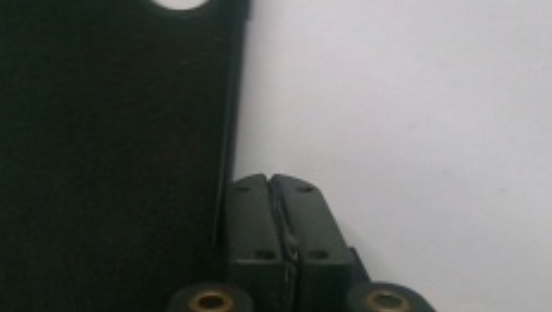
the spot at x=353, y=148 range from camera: 5.0 in
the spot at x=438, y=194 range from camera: 5.0 in
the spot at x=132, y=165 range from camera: 3.8 in
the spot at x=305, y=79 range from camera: 5.3 in
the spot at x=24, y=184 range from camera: 3.6 in
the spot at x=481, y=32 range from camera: 6.0 in
